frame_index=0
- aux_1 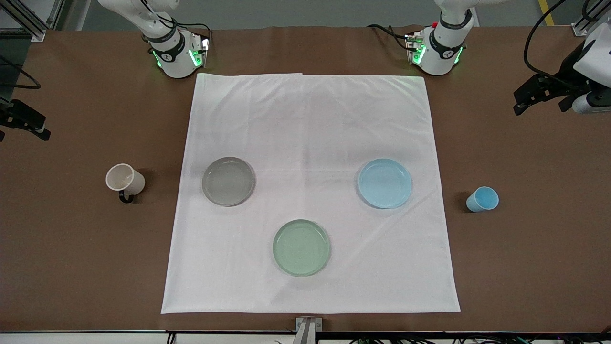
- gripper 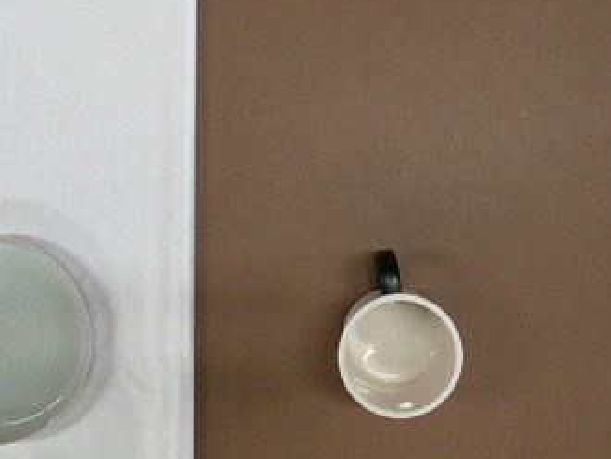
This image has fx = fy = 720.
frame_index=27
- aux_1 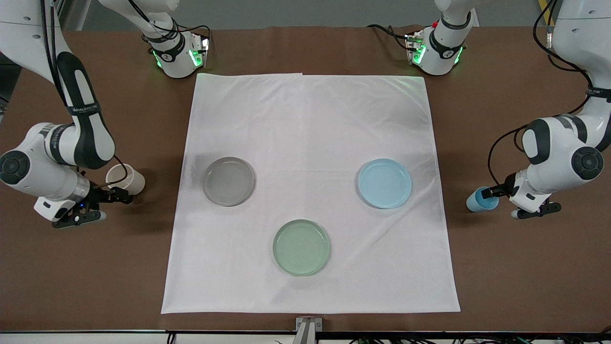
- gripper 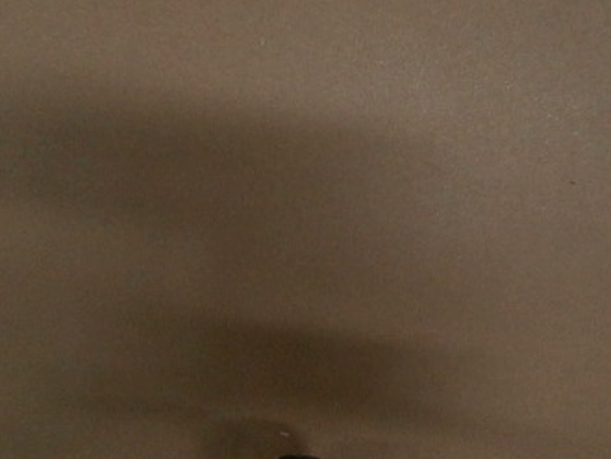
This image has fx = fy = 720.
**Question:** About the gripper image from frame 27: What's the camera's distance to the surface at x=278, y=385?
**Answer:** 25.6 centimetres

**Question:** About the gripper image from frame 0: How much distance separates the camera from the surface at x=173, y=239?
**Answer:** 63.2 centimetres

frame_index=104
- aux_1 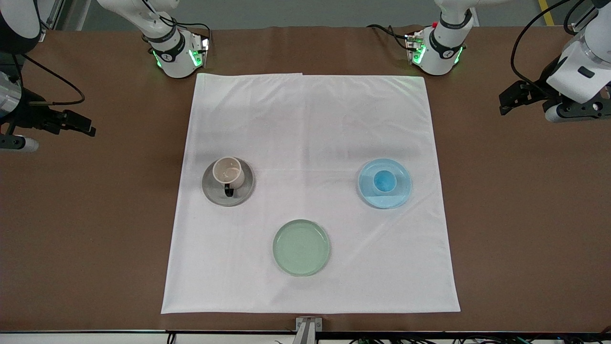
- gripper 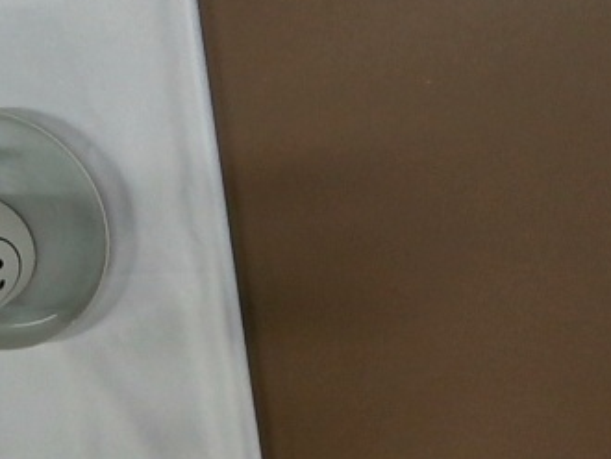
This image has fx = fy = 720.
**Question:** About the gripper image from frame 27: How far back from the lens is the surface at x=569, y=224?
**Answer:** 24.1 centimetres

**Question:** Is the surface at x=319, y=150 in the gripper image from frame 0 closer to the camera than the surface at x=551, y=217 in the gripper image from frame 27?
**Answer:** no

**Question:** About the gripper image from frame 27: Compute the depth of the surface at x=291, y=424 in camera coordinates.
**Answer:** 25.8 centimetres

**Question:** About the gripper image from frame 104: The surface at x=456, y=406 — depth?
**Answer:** 55.2 centimetres

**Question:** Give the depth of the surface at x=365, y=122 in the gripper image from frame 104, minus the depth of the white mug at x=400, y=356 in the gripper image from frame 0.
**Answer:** -10.7 centimetres

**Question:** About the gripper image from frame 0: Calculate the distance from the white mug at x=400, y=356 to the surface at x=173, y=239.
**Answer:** 22.2 centimetres

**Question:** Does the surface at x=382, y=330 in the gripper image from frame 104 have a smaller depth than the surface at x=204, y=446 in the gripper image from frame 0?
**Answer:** yes

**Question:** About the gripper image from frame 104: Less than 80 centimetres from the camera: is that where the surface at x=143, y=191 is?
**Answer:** yes

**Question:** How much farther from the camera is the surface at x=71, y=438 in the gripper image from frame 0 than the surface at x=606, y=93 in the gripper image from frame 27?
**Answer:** 41.2 centimetres

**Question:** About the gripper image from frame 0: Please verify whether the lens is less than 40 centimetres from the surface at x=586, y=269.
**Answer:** no

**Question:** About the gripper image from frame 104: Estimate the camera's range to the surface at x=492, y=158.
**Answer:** 50.6 centimetres

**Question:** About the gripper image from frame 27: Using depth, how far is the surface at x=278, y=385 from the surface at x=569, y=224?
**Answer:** 11.6 centimetres

